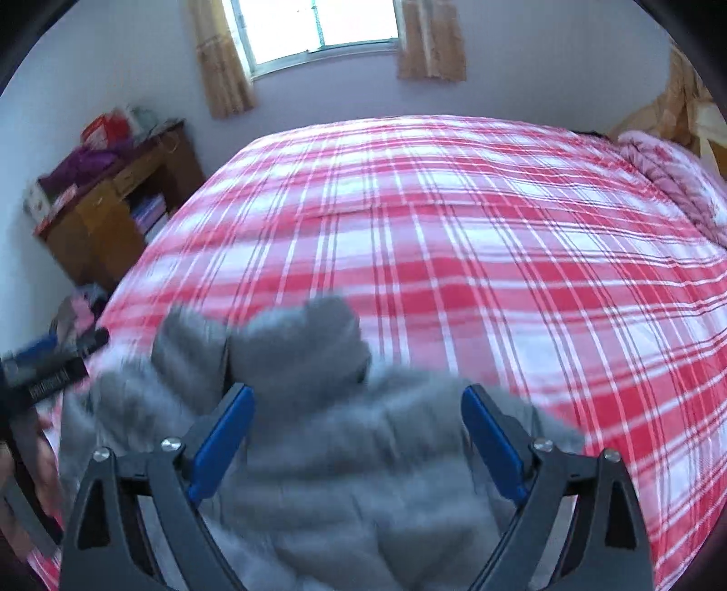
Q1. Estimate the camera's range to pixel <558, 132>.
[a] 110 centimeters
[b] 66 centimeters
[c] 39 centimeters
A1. [b] 66 centimeters

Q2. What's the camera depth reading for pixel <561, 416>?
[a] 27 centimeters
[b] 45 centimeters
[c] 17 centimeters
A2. [c] 17 centimeters

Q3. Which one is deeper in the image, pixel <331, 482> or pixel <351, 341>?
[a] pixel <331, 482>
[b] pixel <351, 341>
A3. [b] pixel <351, 341>

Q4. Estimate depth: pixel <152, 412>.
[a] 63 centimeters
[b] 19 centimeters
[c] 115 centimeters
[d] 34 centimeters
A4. [b] 19 centimeters

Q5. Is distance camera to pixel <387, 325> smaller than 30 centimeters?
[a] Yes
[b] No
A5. [a] Yes

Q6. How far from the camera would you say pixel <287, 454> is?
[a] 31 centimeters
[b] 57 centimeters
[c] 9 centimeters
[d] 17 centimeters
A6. [d] 17 centimeters

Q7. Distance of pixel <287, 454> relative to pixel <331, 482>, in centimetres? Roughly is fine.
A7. 4 centimeters

